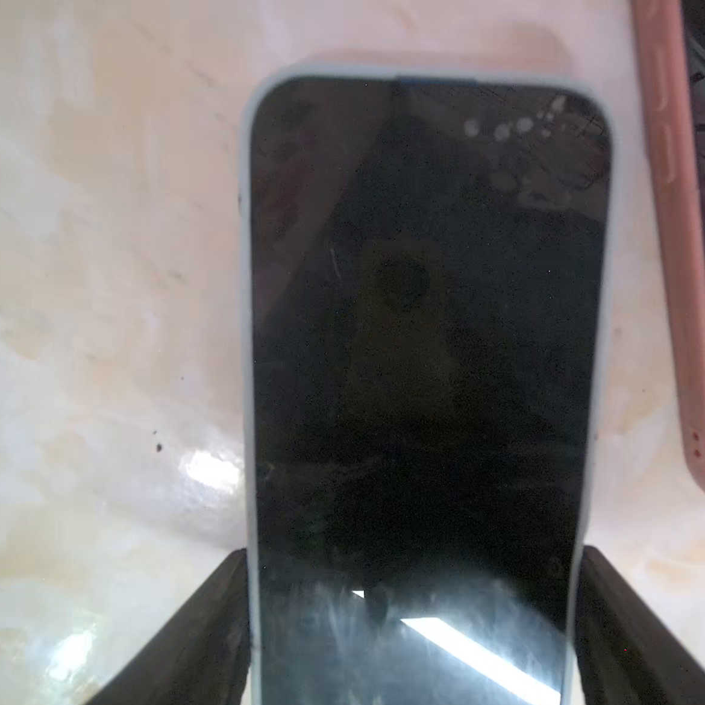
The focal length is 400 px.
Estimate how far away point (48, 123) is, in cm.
8.2
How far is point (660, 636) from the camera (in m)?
0.07
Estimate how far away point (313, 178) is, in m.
0.08
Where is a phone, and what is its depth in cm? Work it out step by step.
Pixel: (379, 573)
Edges: (246, 392), (596, 395)
Apparent size = sqrt((596 - 246)^2 + (395 - 392)^2) = 350 px
True size: about 7.1 cm
Depth = focal length * true size / apparent size = 400 * 7.1 / 350 = 8.1 cm
